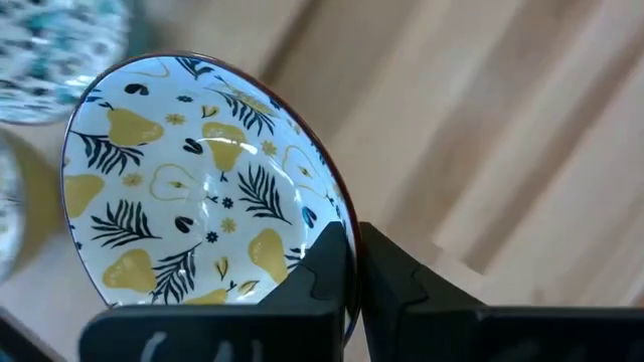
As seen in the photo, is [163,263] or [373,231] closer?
[373,231]

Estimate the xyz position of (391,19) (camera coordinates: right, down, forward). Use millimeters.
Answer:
(52, -127, 249)

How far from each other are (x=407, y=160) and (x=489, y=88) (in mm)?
79

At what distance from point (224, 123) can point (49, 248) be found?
200 mm

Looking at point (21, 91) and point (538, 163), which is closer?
point (21, 91)

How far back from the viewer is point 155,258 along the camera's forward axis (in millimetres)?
148

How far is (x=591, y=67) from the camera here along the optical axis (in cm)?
22.8

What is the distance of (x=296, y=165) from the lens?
134 millimetres

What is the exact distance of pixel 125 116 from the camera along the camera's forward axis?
0.433 feet

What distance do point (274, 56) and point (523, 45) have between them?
0.592ft

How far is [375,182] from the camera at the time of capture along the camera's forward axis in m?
0.25

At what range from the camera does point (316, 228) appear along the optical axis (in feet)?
0.45

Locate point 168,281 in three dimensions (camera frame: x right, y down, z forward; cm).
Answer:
(-7.1, 4.4, 14.7)

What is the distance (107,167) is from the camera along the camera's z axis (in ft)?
0.46

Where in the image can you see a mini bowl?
[201, 180]

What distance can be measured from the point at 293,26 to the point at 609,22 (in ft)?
0.73

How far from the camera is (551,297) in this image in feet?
0.74
